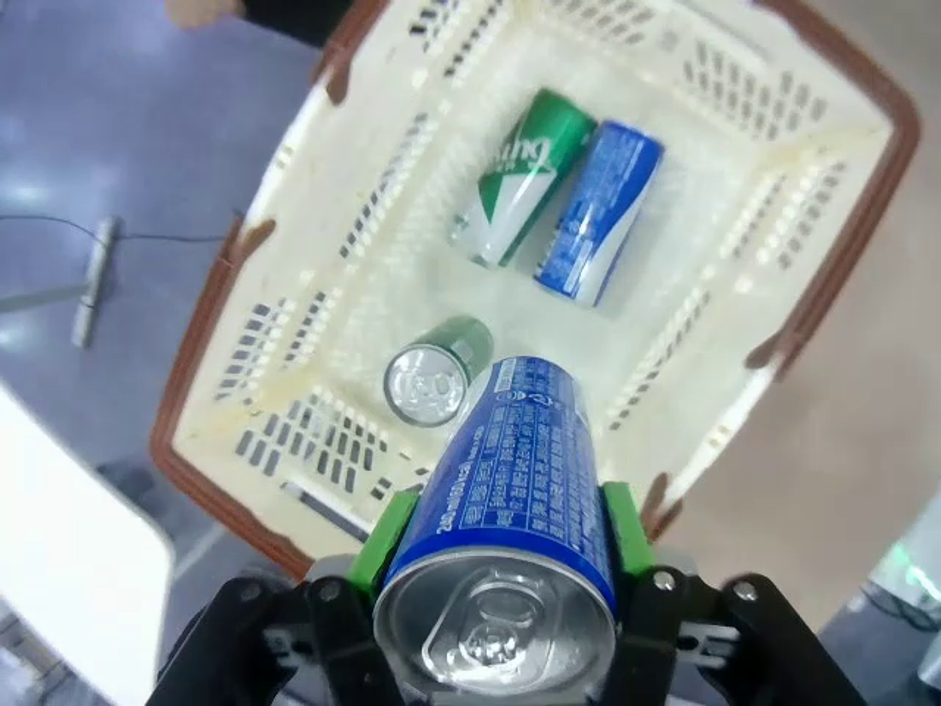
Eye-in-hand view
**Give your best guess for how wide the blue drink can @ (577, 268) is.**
45 mm.

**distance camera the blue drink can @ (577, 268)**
355 mm.

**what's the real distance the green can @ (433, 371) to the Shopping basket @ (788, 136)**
277 mm.

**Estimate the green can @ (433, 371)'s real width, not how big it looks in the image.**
43 mm.

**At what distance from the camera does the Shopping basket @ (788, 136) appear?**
283 mm.

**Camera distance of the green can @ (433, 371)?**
307 mm.

